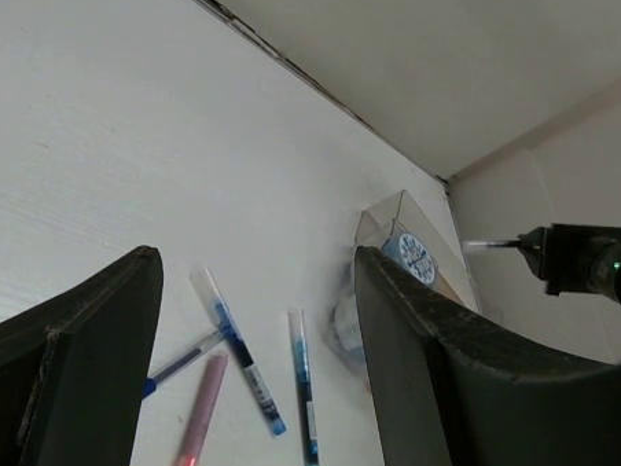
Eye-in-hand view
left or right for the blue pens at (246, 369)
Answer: Confirmed: left.
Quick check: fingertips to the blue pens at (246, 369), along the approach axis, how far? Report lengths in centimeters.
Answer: Looks like 7.7 centimeters.
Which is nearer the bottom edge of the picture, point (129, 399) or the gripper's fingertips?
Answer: Point (129, 399) is closer to the bottom edge than the gripper's fingertips.
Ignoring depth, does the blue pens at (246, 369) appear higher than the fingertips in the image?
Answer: No.
